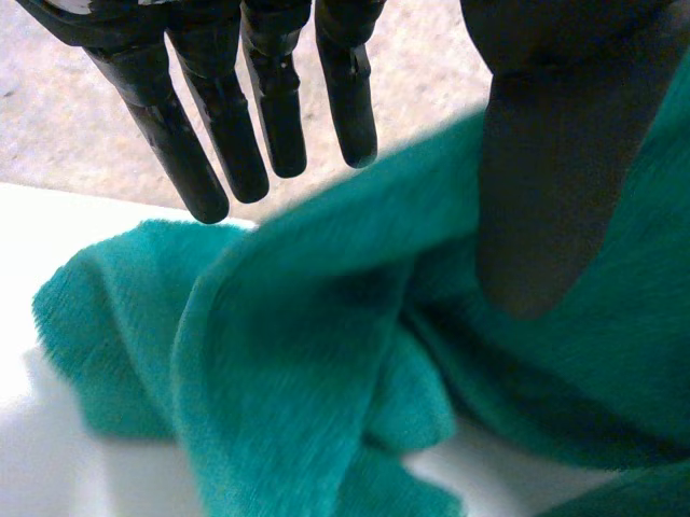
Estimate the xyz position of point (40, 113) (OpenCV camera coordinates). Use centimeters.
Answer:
(-34.7, -16.9, 47.6)

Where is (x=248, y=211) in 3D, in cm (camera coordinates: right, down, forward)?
(-14.3, -7.4, 62.1)

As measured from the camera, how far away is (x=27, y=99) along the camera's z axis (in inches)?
18.39

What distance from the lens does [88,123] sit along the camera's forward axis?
499 millimetres

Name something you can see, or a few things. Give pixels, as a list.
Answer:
- towel (291, 355)

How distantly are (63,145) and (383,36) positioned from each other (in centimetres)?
45.2

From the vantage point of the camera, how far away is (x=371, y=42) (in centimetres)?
61.2

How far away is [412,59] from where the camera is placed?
0.651 m

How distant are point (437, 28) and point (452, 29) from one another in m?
0.029

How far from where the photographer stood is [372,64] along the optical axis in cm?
62.6

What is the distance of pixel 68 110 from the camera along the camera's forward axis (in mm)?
487

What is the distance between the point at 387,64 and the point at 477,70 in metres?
0.175

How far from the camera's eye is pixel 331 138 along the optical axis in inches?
25.14

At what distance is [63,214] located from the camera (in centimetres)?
43.0

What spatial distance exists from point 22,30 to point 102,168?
0.511 ft
